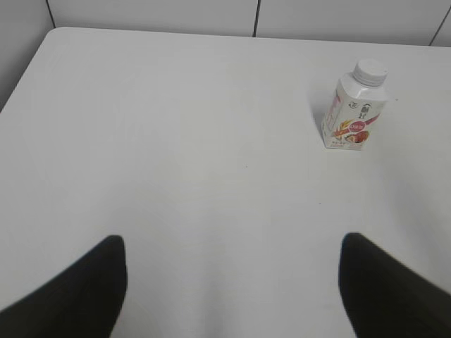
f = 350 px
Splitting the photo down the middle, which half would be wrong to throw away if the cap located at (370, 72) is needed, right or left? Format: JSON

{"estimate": "right"}

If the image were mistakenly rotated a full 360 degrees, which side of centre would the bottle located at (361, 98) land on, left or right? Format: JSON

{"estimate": "right"}

